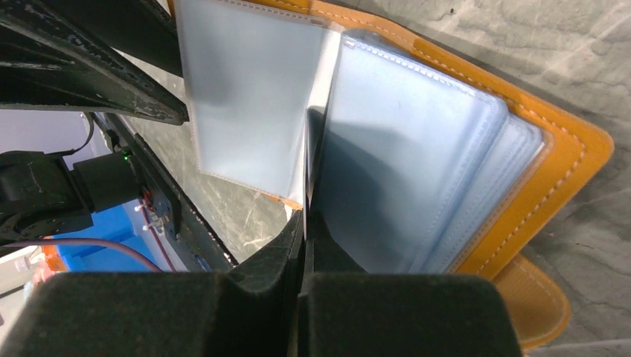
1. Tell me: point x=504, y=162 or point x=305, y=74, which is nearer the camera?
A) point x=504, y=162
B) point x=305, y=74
A) point x=504, y=162
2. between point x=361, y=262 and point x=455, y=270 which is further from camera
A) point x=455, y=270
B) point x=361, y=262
B) point x=361, y=262
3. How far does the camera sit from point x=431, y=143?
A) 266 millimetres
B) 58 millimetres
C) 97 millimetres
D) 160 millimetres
C) 97 millimetres
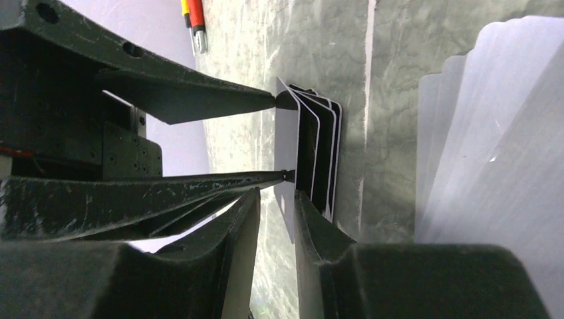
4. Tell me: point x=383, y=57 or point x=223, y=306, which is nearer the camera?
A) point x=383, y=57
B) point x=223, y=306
B) point x=223, y=306
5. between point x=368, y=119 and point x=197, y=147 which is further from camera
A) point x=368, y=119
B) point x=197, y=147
B) point x=197, y=147
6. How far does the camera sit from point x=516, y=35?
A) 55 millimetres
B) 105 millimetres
A) 55 millimetres
